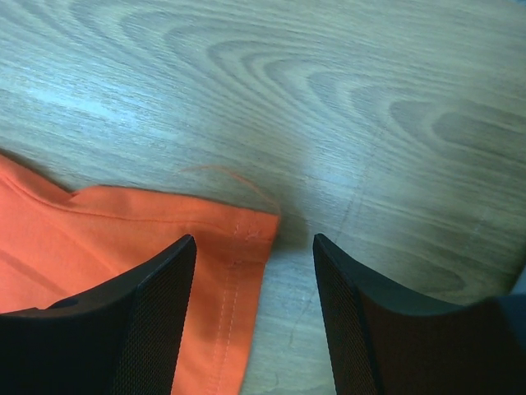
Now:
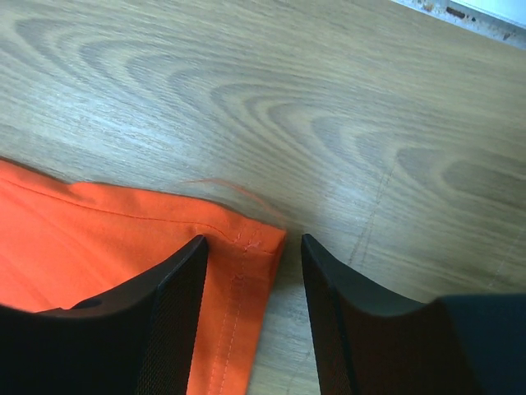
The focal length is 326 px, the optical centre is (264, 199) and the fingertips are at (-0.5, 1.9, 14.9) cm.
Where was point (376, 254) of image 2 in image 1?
[370, 205]
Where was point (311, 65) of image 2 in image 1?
[306, 20]
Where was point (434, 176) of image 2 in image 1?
[425, 128]
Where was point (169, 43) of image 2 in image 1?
[163, 0]
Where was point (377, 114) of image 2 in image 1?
[371, 69]
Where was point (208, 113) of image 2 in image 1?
[205, 71]
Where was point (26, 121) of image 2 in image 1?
[20, 84]
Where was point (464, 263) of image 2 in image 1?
[452, 210]
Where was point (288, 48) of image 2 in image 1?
[283, 3]
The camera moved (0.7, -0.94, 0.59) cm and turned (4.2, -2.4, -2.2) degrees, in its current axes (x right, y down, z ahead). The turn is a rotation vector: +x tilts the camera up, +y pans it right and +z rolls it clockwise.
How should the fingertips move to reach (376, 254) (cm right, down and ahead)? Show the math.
In image 1: (370, 205)
Lens distortion: small
Corrected for the turn = (370, 205) rotated by (-4.2, 2.4, 2.2) degrees = (385, 234)
Parallax in y = 234 - 254 = -20 px
Pixels from centre = 234 - 199 = 35 px
Depth = (focal length · move down - pixels from centre · move ahead) / parallax = (326 · (-0.94) - 35 · 0.59) / (-20) = (-306.44 - 20.65) / (-20) = -327.09 / (-20) = 16.4 cm
Right of the camera = (x - centre x) · depth / focal length = (376 - 264) · 16.4 / 326 = 5.6 cm
Down from the camera = (y - centre y) · depth / focal length = (254 - 199) · 16.4 / 326 = 2.8 cm
From the fingertips = (right, down, depth) - fingertips = (5.6, 2.8, 16.4) - (-0.5, 1.9, 14.9) = (6.1, 0.9, 1.5) cm
Between the fingers? no
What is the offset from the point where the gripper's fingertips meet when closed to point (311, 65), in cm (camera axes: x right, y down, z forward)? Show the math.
In image 1: (306, 20)
Lens distortion: small, but the shift is too small to rely on once the turn is undone
Depth ≈ 14.3 cm
Right of the camera = (x - centre x) · depth / focal length = (311 - 264) · 14.3 / 326 = 2.1 cm
Down from the camera = (y - centre y) · depth / focal length = (65 - 199) · 14.3 / 326 = -5.9 cm
From the fingertips = (right, down, depth) - fingertips = (2.1, -5.9, 14.3) - (-0.5, 1.9, 14.9) = (2.6, -7.8, -0.6) cm
Between the fingers? no
